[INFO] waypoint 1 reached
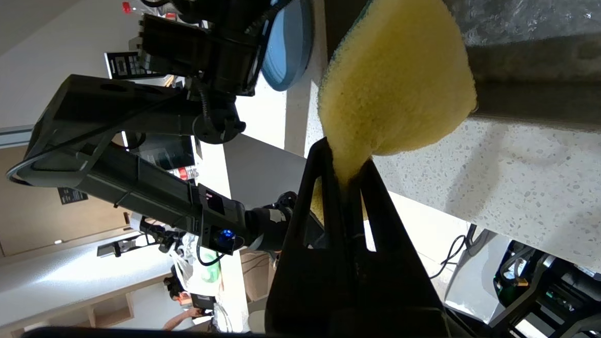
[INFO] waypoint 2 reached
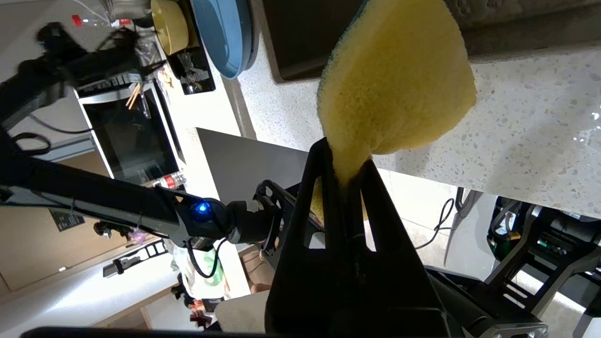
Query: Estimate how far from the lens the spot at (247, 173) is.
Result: ~133.8 cm
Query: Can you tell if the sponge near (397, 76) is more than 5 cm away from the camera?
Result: Yes
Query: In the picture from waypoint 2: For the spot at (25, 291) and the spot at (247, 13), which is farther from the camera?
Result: The spot at (25, 291)
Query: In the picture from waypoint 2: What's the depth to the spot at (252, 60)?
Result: ~52.1 cm
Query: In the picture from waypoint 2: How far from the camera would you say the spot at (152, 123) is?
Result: ~129.8 cm
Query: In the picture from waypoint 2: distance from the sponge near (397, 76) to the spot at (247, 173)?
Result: ~126.0 cm
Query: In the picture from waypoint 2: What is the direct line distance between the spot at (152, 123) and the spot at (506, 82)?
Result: ~130.8 cm
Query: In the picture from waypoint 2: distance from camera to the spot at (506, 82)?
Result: ~20.7 cm
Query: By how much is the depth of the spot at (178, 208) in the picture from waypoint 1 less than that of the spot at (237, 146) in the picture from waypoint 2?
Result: 76.5 cm
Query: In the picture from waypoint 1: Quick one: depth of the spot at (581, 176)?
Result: ~22.1 cm
